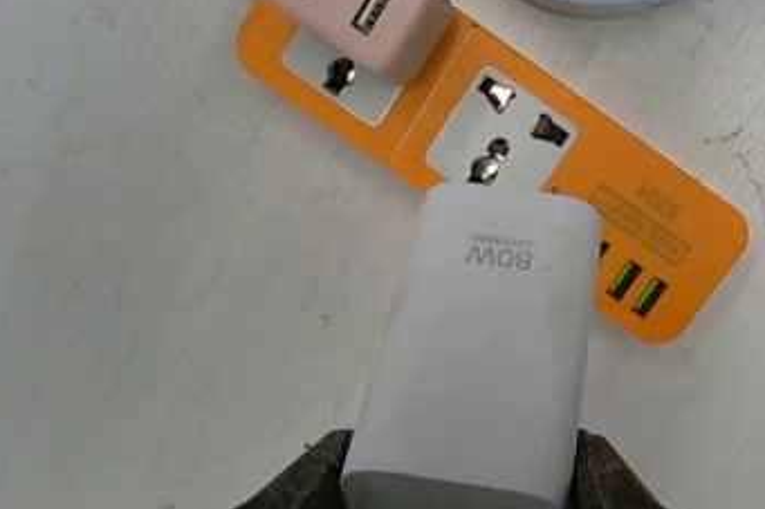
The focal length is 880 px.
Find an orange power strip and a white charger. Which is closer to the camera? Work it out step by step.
Orange power strip: at (674, 241), depth ≈ 26.4 cm
White charger: at (463, 447), depth ≈ 11.7 cm
Depths: 11.7 < 26.4
Closer: white charger
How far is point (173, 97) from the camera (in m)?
0.28
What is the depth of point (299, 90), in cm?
25.4
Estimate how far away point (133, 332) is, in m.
0.31
